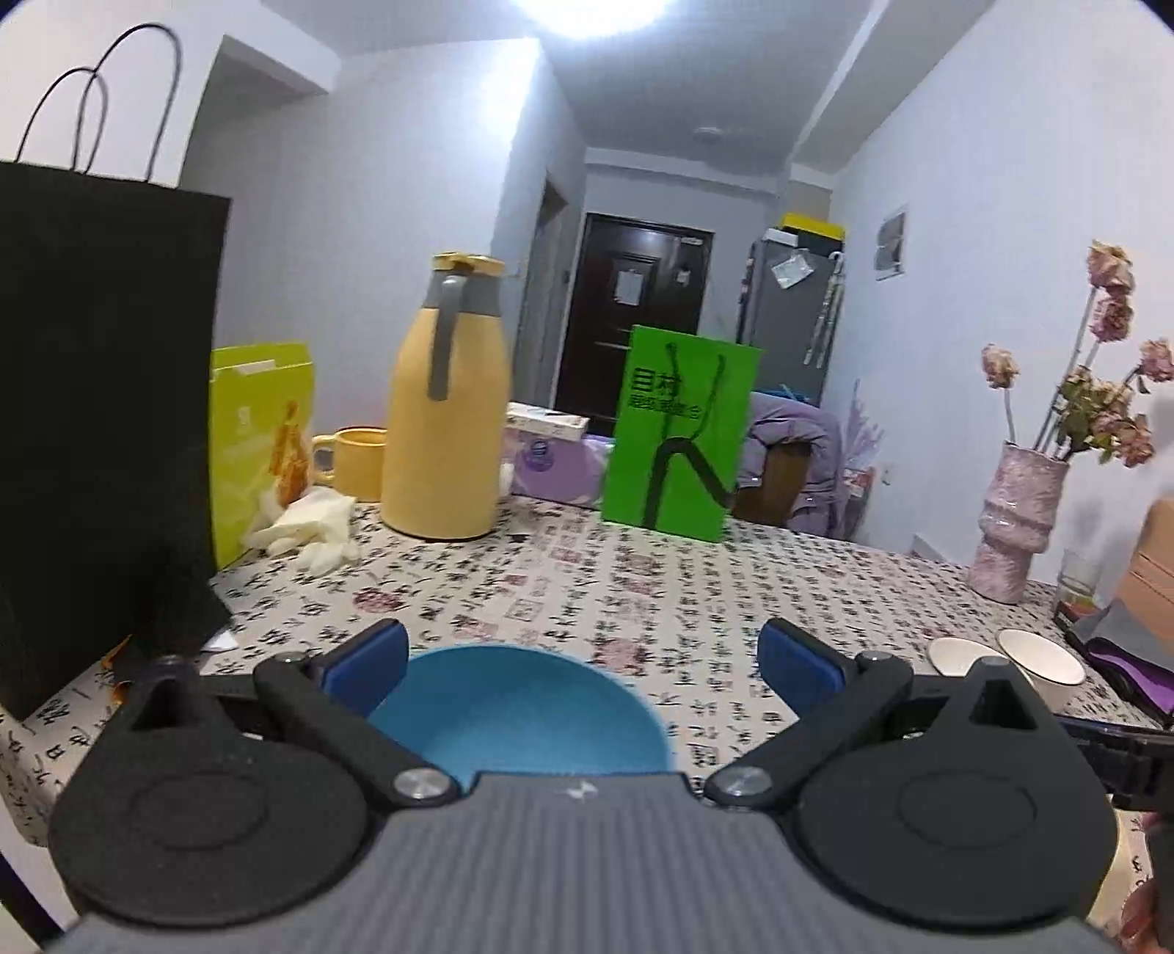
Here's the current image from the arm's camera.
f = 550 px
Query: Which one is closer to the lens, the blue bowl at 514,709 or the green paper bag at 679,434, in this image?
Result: The blue bowl.
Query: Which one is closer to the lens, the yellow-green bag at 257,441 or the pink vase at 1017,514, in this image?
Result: The yellow-green bag.
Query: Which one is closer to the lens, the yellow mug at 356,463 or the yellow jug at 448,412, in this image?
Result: The yellow jug.
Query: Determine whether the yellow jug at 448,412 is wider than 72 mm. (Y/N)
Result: Y
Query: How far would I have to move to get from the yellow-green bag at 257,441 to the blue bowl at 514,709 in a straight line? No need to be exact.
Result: Close to 38 cm.
